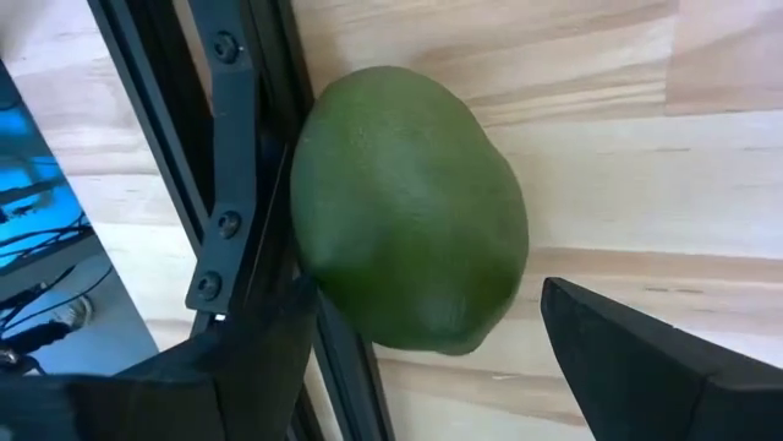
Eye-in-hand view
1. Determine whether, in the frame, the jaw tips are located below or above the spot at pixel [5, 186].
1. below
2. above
1
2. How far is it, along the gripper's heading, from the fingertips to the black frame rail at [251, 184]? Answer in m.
0.009 meters
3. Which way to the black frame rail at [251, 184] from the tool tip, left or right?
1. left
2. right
1
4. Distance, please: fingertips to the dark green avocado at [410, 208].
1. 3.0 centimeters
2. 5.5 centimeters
1
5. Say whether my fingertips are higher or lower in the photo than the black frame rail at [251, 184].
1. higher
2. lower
2
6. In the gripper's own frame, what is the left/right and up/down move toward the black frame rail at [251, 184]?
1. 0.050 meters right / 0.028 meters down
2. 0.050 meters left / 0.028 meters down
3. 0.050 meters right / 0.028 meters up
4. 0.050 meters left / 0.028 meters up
4
